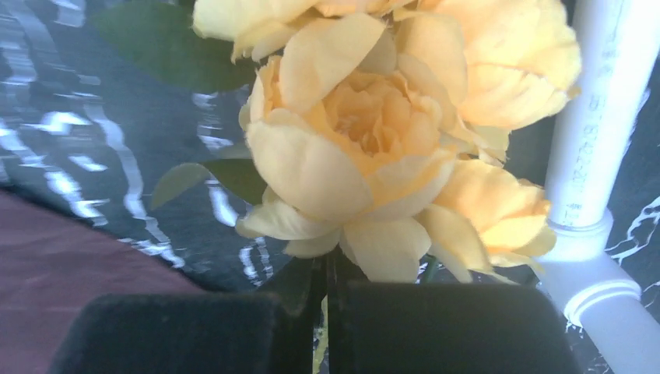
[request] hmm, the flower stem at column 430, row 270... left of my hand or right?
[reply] right
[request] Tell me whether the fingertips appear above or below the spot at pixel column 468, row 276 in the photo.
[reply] above
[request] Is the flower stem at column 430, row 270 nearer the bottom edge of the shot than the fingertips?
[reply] yes
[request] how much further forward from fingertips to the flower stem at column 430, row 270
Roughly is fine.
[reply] 1 centimeter
